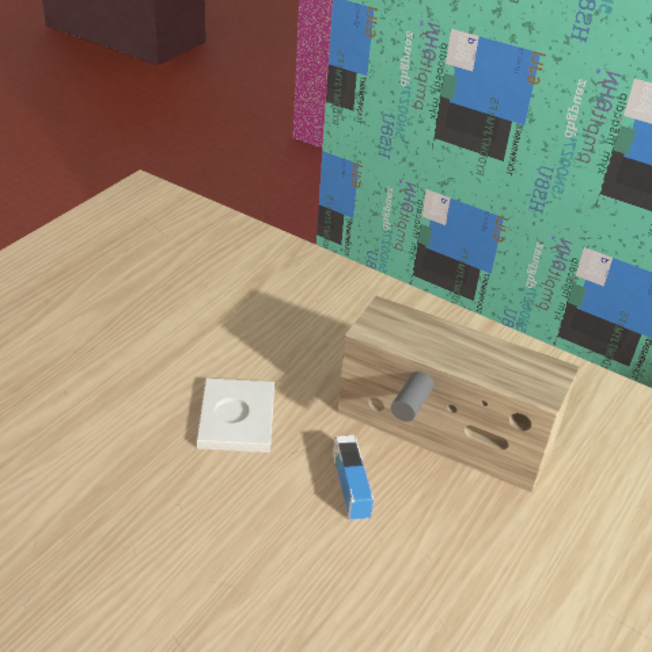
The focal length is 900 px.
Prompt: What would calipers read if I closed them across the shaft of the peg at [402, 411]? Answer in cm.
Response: 1.6 centimeters

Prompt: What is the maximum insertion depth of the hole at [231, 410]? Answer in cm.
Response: 0.4 centimeters

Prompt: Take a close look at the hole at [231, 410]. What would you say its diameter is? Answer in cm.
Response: 2.5 centimeters

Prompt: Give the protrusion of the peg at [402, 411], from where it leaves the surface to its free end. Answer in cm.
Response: 3.2 centimeters

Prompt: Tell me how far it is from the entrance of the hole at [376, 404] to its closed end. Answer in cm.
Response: 0.4 centimeters

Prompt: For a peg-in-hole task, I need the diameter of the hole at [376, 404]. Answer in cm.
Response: 1.2 centimeters

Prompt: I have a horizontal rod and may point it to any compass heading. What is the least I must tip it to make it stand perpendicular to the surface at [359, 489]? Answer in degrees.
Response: 90°

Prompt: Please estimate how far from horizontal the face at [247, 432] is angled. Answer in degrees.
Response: 0°

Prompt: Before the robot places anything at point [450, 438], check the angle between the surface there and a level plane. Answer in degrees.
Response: 90°

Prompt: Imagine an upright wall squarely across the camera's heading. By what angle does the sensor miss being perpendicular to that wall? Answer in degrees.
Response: 50°

